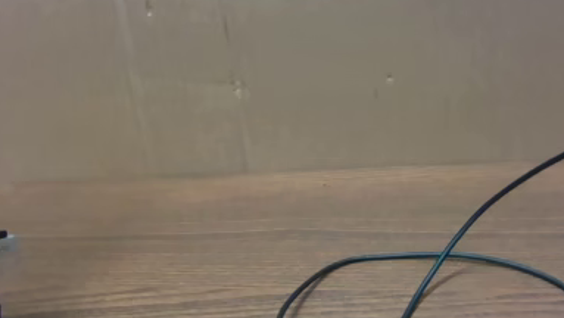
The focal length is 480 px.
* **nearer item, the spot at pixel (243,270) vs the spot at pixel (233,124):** the spot at pixel (243,270)
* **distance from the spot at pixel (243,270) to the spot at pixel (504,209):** 27 centimeters
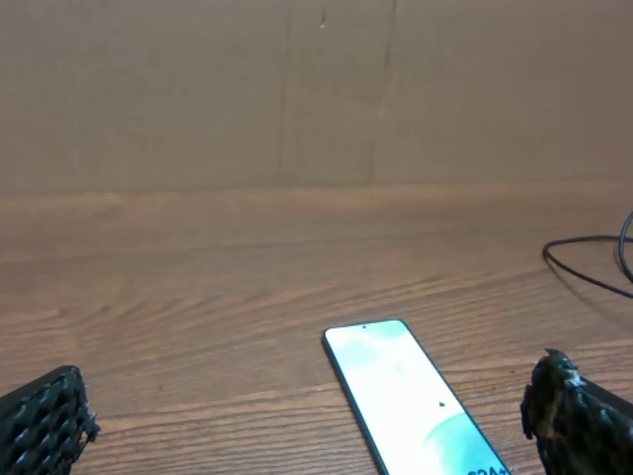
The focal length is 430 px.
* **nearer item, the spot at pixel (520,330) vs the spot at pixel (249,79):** the spot at pixel (520,330)
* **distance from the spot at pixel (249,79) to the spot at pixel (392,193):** 26 centimeters
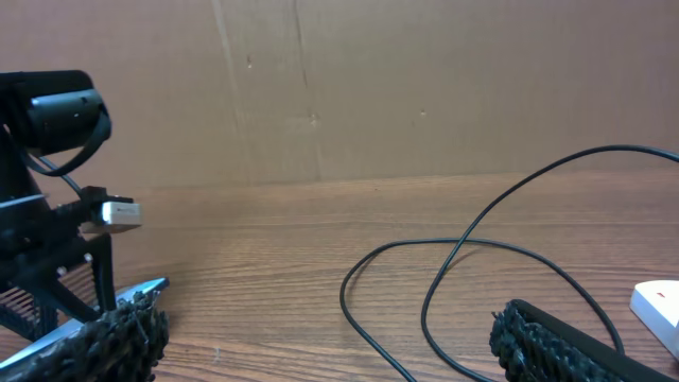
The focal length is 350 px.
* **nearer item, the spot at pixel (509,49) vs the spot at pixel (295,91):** the spot at pixel (509,49)
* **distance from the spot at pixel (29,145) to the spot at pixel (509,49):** 60 centimeters
